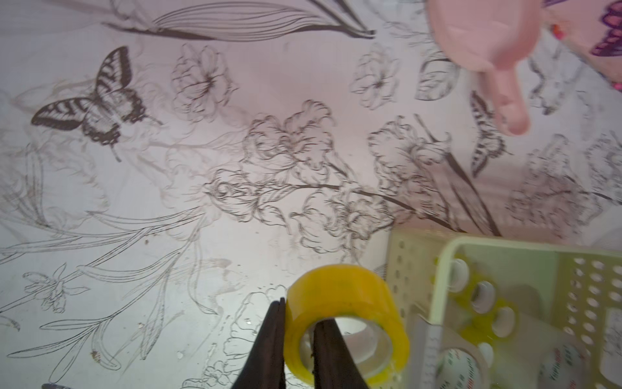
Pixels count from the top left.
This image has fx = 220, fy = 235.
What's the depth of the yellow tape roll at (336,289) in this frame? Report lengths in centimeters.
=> Around 7.9 centimeters
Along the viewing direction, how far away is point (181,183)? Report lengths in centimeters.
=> Around 19.8 centimeters
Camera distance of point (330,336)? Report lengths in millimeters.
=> Around 69 millimeters
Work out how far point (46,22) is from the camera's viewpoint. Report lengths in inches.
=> Around 6.7 inches
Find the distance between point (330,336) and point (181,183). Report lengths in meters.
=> Around 0.181 meters
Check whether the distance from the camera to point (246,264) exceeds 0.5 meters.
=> No
